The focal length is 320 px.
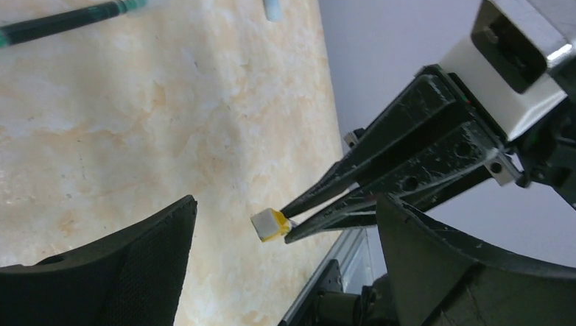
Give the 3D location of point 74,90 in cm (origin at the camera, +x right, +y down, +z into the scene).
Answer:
(-13.1, -4.4, 19.3)

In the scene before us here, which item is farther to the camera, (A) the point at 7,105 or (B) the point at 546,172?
(B) the point at 546,172

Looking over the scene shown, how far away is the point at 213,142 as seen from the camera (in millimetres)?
304

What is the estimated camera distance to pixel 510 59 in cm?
15.1

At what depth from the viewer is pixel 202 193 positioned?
0.936 ft

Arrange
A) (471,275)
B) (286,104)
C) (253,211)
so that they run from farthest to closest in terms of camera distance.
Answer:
(286,104) → (253,211) → (471,275)

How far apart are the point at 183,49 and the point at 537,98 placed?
25.6 centimetres

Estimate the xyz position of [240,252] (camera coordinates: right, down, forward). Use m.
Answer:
(-0.049, 0.091, 0.327)

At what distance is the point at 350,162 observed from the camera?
0.190 m

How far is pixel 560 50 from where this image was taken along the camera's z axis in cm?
12.2

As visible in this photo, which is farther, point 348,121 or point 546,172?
point 348,121

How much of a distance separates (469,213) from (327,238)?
31.3cm

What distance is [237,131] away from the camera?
0.339 meters

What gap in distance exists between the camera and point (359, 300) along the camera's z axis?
16.99 inches

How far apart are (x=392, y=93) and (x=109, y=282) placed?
64.1 cm

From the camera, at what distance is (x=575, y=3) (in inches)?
4.84

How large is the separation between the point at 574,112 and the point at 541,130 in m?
0.020

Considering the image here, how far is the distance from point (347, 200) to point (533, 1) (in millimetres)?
125

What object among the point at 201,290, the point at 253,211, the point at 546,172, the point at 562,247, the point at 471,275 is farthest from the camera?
the point at 562,247

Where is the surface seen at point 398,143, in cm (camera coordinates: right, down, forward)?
(6.4, -1.1, 18.4)

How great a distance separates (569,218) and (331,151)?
438 mm

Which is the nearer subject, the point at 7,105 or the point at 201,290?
the point at 7,105

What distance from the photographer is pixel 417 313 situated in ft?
0.336
